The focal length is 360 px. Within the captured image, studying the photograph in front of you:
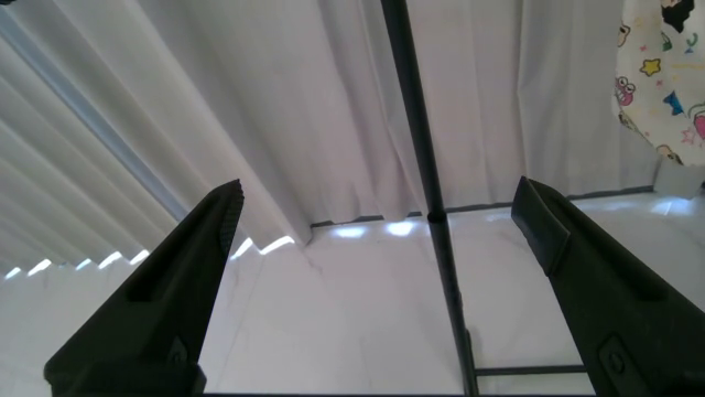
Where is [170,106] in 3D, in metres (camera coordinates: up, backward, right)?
(0.292, -1.120, -0.565)

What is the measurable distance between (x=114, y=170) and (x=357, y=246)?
96.3 cm

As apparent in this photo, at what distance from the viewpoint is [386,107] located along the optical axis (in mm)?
1131

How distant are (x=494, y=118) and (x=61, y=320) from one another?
6.563 feet

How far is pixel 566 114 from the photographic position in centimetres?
110.0

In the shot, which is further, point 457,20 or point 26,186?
point 26,186

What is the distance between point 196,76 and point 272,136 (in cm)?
30.6

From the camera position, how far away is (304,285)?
1360mm

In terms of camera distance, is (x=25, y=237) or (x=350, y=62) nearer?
(x=350, y=62)

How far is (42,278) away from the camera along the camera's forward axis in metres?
1.86

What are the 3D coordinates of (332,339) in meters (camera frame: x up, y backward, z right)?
(-0.459, -1.179, -0.060)

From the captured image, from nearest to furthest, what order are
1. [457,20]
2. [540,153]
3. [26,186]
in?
1. [457,20]
2. [540,153]
3. [26,186]

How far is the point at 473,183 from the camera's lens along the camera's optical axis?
4.327 ft

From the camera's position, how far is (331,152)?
1.29 m

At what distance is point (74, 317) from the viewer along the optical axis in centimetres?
160.6

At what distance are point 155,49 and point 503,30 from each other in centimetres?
96.1

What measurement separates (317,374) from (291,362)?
0.348 feet

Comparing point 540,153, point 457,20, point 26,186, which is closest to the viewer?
point 457,20

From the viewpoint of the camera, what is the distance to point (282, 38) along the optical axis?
3.316 ft

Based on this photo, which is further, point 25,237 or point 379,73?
point 25,237

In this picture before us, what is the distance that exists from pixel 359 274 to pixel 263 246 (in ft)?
1.52

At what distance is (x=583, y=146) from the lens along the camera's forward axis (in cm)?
115.3

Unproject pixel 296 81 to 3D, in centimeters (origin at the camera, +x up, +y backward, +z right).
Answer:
(36.4, -110.1, -16.4)
